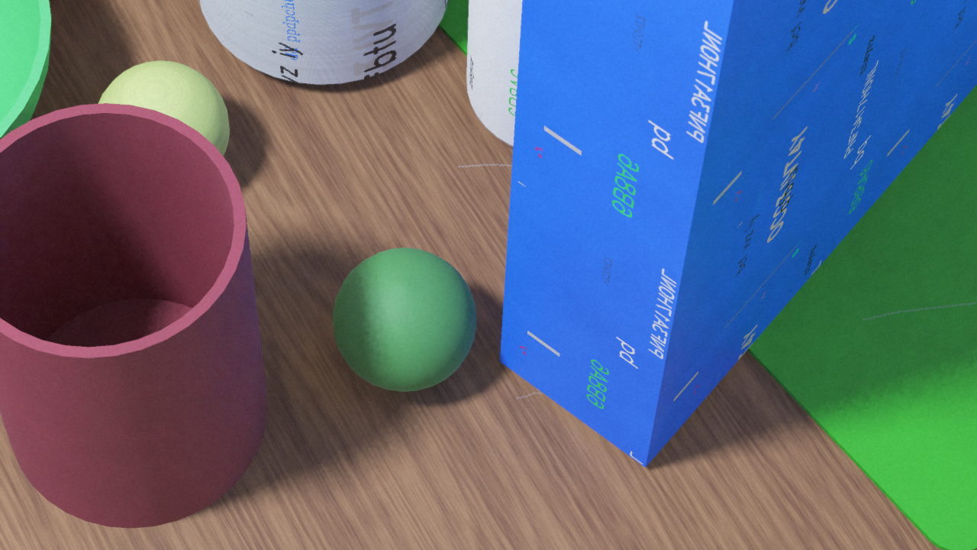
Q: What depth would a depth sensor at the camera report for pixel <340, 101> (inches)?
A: Depth: 29.7in.
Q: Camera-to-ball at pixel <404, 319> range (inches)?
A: Somewhere near 26.5in.
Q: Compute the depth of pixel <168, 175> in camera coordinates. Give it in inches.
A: Looks like 25.5in.
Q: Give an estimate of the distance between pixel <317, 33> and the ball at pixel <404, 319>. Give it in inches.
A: They're about 4.0in apart.
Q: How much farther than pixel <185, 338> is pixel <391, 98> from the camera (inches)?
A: by 6.0in
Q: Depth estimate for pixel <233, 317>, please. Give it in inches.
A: 24.4in.
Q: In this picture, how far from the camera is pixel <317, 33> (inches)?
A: Estimated at 28.5in.
